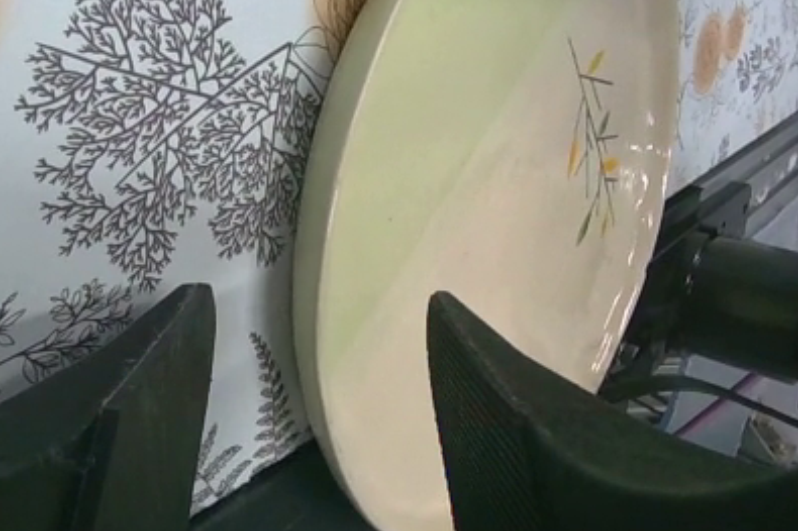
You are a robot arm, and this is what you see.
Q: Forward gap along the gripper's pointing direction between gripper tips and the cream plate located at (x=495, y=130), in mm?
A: About 87 mm, forward only.
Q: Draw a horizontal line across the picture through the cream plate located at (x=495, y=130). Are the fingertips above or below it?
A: In the picture, the fingertips are below the cream plate located at (x=495, y=130).
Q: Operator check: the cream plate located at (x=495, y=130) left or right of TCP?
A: Easy: right.
